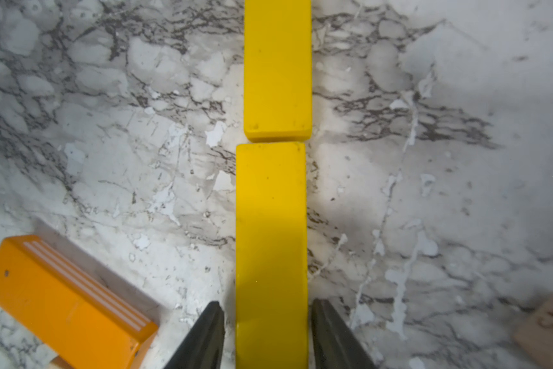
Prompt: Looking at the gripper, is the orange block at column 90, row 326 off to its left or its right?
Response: left

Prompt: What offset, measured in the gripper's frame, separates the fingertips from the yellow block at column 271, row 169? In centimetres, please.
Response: 0.3 centimetres right, 5.6 centimetres up, 1.9 centimetres forward

